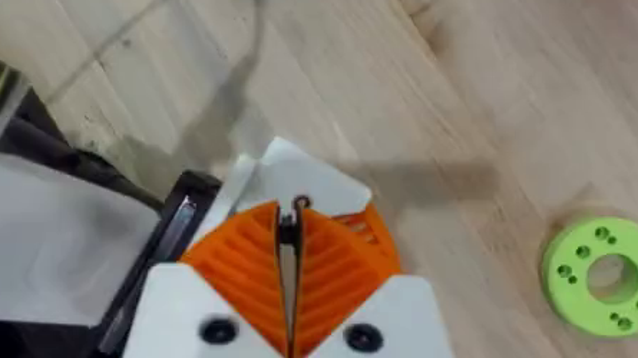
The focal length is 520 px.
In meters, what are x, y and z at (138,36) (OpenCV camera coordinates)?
(-0.148, -0.117, 0.422)

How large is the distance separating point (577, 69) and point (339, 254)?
0.333m

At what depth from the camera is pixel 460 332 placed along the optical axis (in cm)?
42.7

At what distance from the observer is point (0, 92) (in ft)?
0.463

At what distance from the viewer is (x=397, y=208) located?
0.424 metres

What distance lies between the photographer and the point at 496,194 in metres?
0.422

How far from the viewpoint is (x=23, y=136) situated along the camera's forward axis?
0.237 metres

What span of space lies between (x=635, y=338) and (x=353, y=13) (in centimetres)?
33.6

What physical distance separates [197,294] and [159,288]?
0.036ft

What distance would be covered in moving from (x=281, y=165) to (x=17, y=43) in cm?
31.7

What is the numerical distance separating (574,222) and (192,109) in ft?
1.016

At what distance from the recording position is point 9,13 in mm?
423

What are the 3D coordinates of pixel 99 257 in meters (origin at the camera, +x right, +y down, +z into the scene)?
(-0.091, 0.032, 0.211)

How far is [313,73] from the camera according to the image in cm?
42.0

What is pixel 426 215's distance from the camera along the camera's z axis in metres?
0.423

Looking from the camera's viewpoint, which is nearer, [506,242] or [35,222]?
[35,222]

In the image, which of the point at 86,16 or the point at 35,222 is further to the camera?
the point at 86,16

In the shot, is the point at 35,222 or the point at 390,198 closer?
the point at 35,222

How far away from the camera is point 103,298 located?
0.219 m

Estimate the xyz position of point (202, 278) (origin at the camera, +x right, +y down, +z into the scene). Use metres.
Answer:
(-0.034, 0.029, 0.151)

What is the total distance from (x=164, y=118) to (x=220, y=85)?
0.054m
